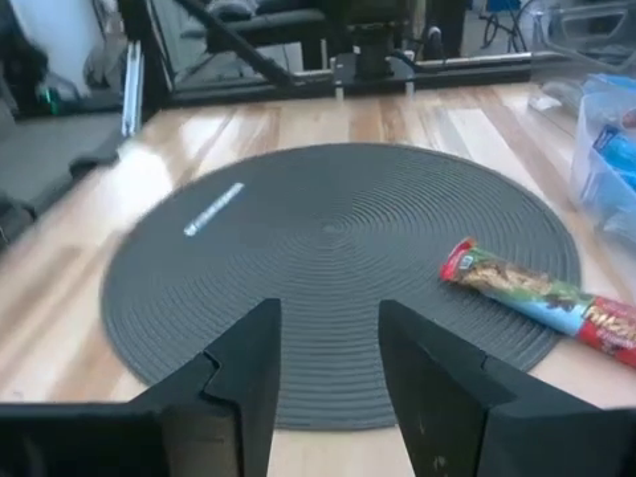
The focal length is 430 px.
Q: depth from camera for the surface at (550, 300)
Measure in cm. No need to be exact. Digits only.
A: 26
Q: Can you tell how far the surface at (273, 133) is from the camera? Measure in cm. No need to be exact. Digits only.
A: 59
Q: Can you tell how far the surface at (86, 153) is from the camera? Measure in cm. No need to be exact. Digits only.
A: 60
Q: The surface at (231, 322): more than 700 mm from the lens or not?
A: no
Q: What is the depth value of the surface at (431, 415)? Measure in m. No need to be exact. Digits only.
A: 0.08
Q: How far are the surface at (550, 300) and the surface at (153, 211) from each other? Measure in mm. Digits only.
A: 352
